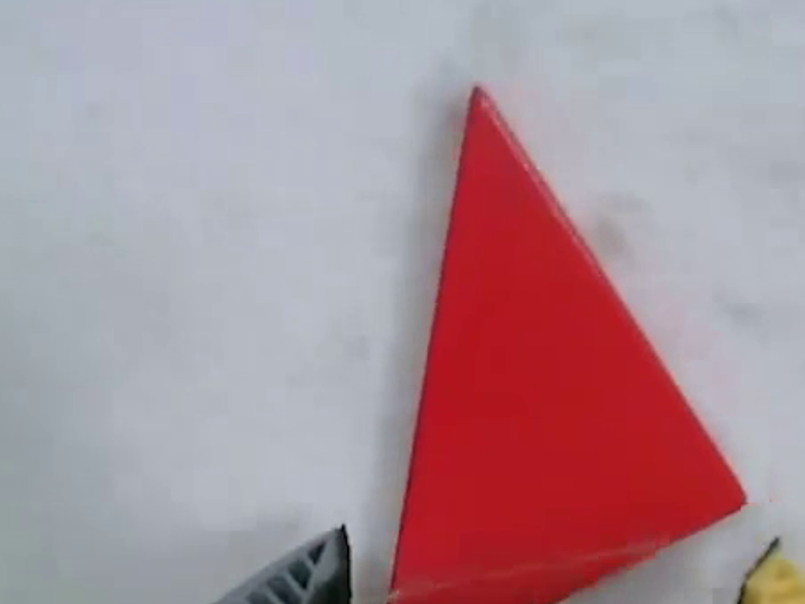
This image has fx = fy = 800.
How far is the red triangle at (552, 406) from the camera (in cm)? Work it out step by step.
Real span ≈ 4.2 cm
Endpoints: (423, 386), (708, 431)
Span in pixels = √((708 - 423)² + (431 - 386)²) = 289 px
Depth = focal length × real span / span in pixels = 800 × 4.2 / 289 = 11.6 cm
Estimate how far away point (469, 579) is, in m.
0.124
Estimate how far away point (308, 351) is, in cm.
12.6
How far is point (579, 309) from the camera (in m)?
0.113
